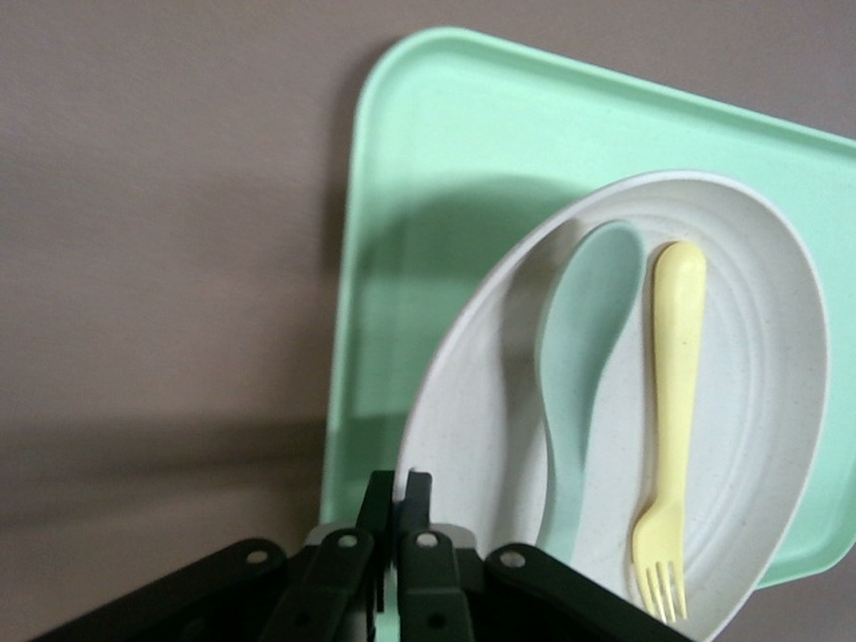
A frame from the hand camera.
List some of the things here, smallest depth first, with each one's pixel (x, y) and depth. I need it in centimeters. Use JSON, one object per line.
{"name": "teal plastic spoon", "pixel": [590, 304], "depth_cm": 15.4}
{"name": "yellow plastic fork", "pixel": [680, 272], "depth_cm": 17.7}
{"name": "mint green tray", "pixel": [464, 142], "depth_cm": 18.3}

